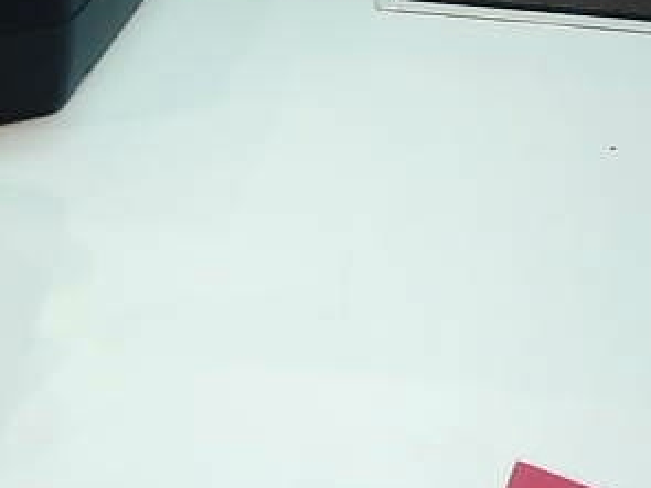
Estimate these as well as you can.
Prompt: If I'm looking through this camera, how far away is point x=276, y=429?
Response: about 30.1 cm

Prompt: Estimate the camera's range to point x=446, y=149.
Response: about 46.8 cm

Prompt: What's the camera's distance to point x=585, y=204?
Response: about 43.8 cm

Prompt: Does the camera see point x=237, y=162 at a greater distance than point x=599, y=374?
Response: yep

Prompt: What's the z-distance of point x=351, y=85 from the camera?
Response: about 51.4 cm

